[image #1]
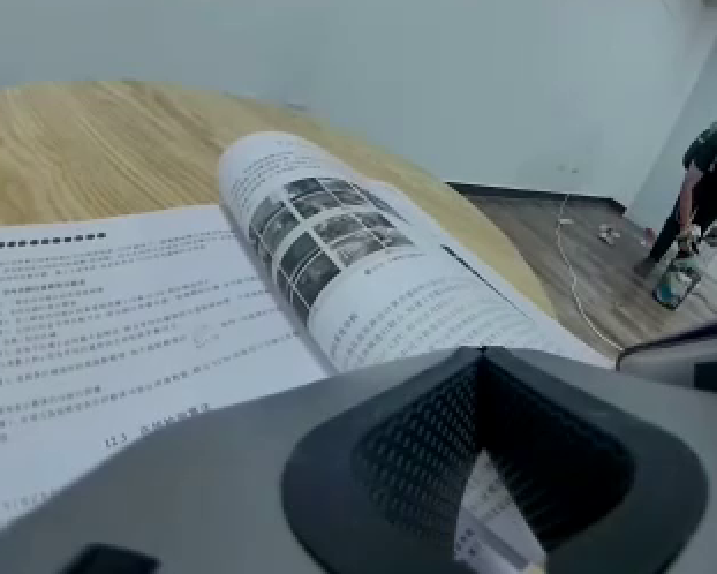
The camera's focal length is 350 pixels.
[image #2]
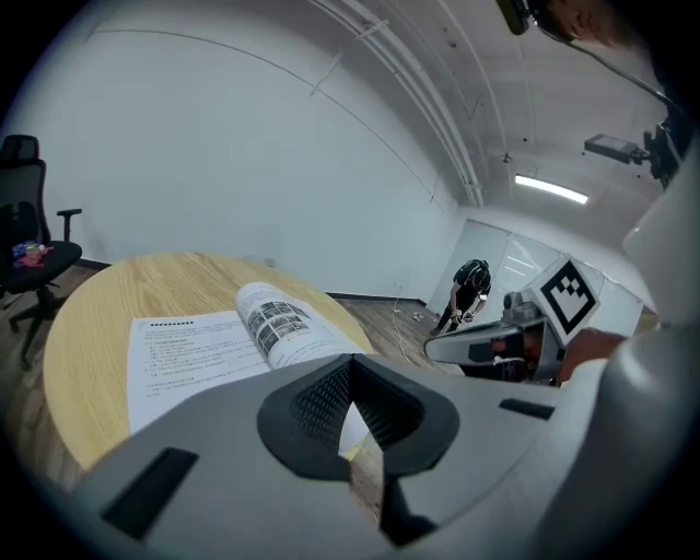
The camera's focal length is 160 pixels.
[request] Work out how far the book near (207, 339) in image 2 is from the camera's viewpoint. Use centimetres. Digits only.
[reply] 17
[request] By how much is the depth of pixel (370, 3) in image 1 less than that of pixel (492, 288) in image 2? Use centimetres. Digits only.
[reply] 167
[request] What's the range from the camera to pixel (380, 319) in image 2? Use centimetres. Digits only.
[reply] 224
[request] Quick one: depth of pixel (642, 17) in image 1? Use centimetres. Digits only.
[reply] 157
